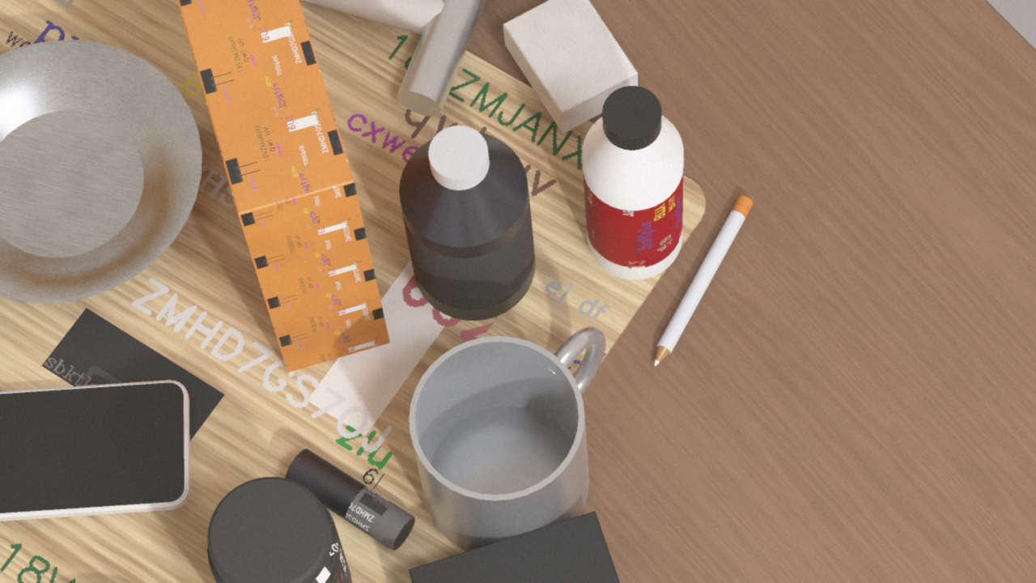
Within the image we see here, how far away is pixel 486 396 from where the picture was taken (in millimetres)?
1561

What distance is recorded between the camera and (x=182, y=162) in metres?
1.631

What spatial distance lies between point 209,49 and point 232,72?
18 mm

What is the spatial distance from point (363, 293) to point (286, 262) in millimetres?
71

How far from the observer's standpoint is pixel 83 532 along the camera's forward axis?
1566 millimetres

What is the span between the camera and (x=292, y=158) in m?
1.420

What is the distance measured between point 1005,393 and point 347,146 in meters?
0.387

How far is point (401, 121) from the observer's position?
165.4 centimetres

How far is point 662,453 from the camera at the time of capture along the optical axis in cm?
157.2

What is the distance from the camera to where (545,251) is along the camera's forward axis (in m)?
1.618

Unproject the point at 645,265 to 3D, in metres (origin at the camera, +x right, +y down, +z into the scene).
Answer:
(0.069, -0.014, 1.592)

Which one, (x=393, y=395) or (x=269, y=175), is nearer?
(x=269, y=175)

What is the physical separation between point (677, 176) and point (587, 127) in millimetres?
139

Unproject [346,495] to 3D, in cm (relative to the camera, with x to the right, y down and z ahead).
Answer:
(-9.0, 10.6, 154.5)

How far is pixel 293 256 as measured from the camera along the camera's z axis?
1468 mm

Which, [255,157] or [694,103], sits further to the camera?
[694,103]
